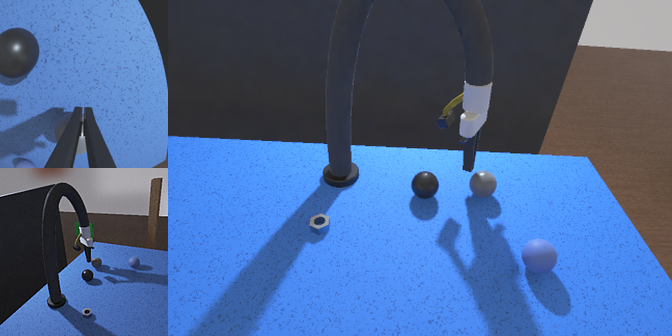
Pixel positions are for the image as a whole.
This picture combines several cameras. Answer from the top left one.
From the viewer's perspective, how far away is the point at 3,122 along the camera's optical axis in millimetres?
188

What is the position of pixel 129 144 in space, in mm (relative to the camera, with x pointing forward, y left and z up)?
(209, -106, -140)

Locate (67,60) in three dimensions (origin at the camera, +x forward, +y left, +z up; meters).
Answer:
(0.155, 0.025, 0.034)

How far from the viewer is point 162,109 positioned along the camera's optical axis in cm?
18.4

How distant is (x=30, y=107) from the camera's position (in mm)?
176

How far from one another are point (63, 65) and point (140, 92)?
137 millimetres

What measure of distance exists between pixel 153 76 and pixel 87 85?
118mm

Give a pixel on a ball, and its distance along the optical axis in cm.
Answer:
[15, 53], 9.2 cm

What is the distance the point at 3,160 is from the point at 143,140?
0.458 m

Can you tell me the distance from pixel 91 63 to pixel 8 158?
0.383 metres

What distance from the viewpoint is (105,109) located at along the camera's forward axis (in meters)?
0.179

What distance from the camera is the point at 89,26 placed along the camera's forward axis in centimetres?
14.1

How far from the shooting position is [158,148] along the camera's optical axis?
0.226 meters

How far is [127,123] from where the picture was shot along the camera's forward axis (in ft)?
0.622

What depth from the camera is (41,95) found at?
17.0cm
